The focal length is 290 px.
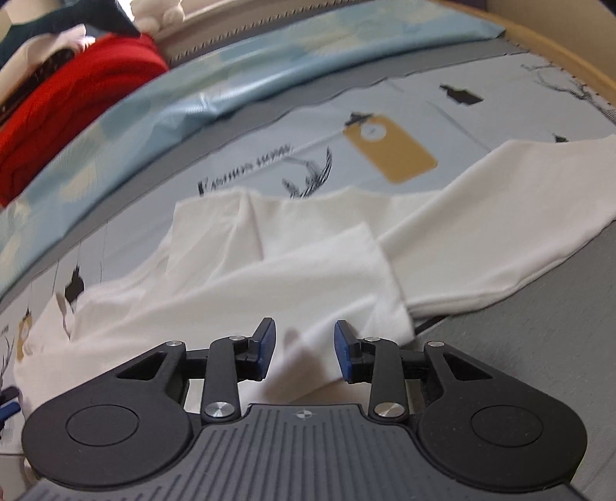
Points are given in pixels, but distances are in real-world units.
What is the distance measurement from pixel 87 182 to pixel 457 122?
1.989 ft

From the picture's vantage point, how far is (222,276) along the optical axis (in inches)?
9.79

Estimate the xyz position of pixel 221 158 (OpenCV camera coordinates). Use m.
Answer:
(-0.111, -0.131, 0.351)

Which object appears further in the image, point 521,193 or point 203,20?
point 203,20

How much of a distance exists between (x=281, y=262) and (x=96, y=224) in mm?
349

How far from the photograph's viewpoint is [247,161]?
33.2 cm

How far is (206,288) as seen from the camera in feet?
0.75

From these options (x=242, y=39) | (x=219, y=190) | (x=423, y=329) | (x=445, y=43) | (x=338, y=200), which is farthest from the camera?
(x=242, y=39)

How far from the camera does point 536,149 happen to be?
0.786 ft

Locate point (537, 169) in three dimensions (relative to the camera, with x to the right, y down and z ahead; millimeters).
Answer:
(249, -96, 226)

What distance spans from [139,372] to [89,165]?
0.57 meters

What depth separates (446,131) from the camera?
28.2 cm

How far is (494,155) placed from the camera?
22.7cm

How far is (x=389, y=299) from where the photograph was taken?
0.18 meters

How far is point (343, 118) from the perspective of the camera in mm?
333

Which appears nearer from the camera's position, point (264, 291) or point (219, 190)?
point (264, 291)

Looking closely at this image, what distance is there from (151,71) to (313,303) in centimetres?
62.4

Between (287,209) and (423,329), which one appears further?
(287,209)

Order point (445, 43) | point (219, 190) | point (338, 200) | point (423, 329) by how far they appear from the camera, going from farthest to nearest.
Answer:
point (445, 43)
point (219, 190)
point (338, 200)
point (423, 329)

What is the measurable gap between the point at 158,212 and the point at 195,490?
0.35 m

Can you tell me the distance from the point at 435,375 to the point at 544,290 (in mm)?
182

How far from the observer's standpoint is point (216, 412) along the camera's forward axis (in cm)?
5.6

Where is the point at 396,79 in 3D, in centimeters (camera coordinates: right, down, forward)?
(13.7, -27.2, 36.4)
